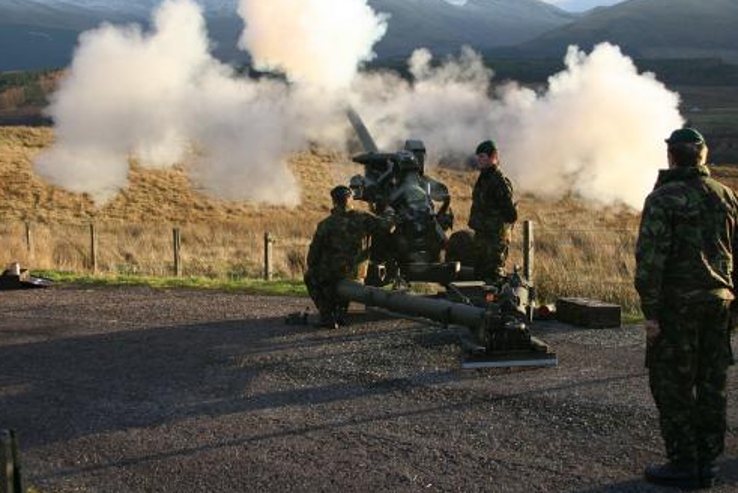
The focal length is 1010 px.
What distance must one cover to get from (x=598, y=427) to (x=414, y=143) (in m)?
7.43

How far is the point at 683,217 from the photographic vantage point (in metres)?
7.08

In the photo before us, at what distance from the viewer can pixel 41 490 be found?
7.32 m

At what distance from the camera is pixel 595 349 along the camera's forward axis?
11444 millimetres

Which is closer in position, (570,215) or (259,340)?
(259,340)

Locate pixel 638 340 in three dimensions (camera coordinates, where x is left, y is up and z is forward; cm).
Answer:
(-316, -110, 1192)

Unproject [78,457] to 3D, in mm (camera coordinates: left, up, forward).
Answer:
(2283, -1661, 7993)

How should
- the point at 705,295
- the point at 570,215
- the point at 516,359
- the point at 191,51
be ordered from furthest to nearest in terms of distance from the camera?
the point at 570,215 > the point at 191,51 > the point at 516,359 > the point at 705,295

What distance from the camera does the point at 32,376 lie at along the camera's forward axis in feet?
35.3

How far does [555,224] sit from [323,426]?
2452 centimetres

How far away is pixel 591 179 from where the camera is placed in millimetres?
23813

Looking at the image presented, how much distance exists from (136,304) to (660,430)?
9.64m

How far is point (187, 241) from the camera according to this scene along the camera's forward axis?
30.7 metres

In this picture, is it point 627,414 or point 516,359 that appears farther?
point 516,359

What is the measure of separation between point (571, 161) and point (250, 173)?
296 inches

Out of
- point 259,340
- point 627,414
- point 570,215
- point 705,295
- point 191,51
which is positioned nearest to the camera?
point 705,295

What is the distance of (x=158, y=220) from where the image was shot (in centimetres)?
3974

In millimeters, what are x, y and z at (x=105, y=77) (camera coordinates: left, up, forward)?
(5538, 3560, 21171)

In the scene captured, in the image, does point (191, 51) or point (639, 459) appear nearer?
point (639, 459)

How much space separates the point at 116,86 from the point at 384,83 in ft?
21.9

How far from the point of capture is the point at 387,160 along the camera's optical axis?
15073 millimetres

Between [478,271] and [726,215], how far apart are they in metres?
6.67

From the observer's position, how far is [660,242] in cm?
705
